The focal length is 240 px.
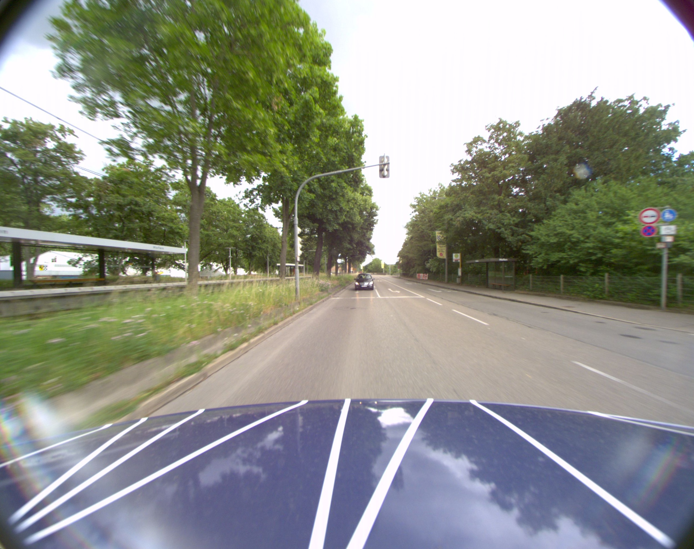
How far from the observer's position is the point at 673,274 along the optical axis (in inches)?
345

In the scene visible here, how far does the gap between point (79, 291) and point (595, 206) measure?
27978 mm

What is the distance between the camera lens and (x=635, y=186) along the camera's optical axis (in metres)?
12.6

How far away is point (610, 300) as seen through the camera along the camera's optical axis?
1059cm

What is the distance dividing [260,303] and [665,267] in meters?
14.6

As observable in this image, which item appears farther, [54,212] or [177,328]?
[54,212]

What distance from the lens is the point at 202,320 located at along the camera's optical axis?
5113 mm

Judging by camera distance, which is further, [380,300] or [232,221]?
[232,221]

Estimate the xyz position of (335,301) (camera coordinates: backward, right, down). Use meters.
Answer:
(-15.04, -0.80, 1.47)

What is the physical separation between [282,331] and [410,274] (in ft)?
179

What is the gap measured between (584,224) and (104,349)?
725 inches

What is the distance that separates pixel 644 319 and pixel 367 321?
898 centimetres

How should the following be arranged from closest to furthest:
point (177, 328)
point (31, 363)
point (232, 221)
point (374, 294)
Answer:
point (31, 363)
point (177, 328)
point (374, 294)
point (232, 221)

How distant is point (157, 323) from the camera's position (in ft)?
12.8

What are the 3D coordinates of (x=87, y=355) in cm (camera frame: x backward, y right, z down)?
(-306, -327, 99)

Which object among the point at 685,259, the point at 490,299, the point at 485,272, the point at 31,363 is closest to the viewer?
the point at 31,363

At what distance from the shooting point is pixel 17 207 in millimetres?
13981

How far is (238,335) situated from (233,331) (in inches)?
6.1

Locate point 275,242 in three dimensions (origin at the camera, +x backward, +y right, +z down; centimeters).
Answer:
(-4803, -1442, -681)

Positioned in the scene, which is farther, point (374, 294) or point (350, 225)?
point (350, 225)

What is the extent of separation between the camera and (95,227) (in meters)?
18.0

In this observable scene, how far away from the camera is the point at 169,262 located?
27864 mm

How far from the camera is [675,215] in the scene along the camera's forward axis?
33.5ft
